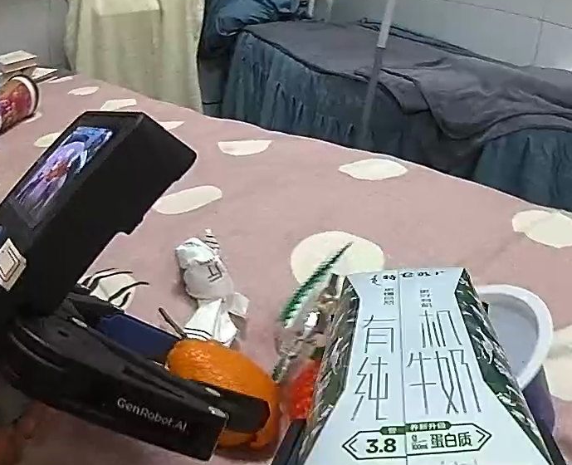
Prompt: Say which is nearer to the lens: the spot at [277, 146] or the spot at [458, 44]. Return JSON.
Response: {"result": "spot at [277, 146]"}

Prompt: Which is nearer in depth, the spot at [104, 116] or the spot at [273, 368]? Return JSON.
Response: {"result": "spot at [104, 116]"}

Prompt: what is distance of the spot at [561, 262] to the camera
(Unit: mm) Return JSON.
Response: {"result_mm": 341}

